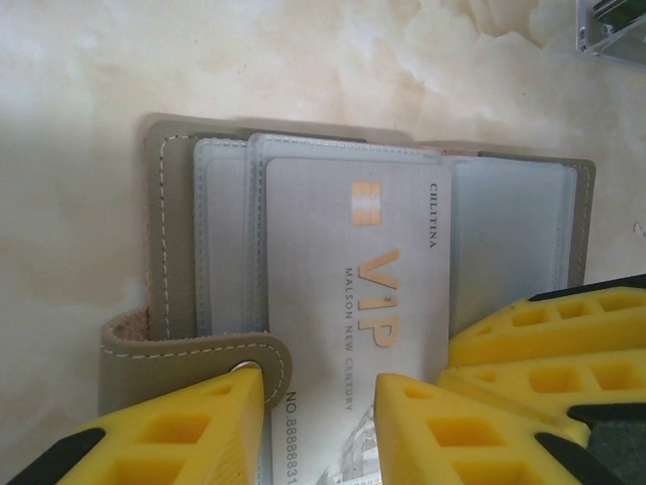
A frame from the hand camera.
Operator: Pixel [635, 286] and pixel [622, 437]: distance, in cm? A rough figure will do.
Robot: 6 centimetres
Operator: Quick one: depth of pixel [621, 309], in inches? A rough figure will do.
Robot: 4 inches
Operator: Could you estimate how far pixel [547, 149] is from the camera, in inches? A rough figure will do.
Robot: 6 inches
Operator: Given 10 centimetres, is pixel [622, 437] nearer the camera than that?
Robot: yes
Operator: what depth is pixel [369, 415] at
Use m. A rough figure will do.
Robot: 0.11 metres
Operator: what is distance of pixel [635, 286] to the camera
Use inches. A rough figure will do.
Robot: 5 inches
